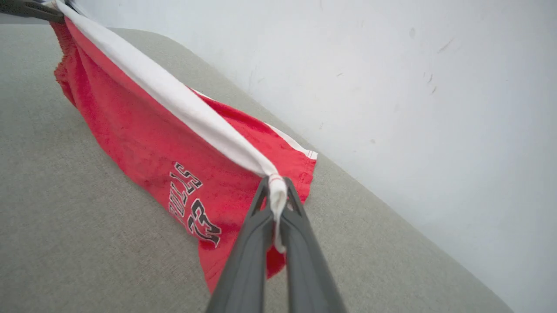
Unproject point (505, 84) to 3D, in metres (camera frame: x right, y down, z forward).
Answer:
(0.386, -0.122, 0.336)

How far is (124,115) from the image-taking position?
0.649 ft

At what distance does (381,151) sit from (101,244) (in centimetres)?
51.8

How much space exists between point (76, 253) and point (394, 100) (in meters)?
0.535

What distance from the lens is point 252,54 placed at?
609 mm

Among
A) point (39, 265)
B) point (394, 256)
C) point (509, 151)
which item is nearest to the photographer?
point (39, 265)

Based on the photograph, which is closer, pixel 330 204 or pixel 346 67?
pixel 330 204

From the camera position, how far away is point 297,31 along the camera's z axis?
510mm

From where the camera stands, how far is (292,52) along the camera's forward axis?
1.770 feet

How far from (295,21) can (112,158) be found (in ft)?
1.583

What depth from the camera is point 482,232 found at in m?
0.430

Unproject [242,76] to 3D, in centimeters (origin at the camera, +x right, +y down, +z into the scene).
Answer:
(-10.3, -24.8, 66.1)

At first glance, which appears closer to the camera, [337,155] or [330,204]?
[330,204]

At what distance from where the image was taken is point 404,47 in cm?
40.3

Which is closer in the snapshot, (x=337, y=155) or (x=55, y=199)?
(x=55, y=199)

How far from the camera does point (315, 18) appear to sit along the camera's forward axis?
1.562 ft

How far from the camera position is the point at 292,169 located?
335mm

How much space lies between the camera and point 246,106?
43.6 cm

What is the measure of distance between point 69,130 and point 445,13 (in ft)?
1.918

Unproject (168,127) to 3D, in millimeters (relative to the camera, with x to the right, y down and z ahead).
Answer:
(-88, -24, 174)

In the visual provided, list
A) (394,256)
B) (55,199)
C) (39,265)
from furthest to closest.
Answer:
(394,256) > (55,199) > (39,265)

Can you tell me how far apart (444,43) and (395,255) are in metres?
0.372

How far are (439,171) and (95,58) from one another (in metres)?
0.577
